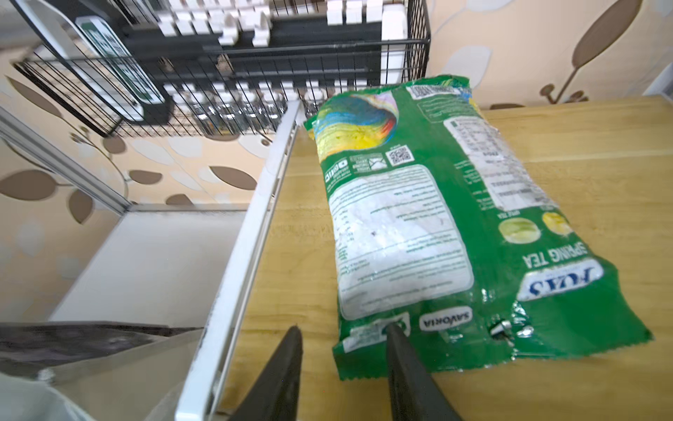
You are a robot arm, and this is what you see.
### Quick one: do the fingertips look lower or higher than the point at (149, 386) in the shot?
higher

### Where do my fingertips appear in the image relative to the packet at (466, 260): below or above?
below

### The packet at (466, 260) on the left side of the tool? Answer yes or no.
no

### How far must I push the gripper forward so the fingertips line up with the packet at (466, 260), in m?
0.015 metres

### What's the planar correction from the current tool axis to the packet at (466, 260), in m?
0.051 metres to the right, 0.024 metres up

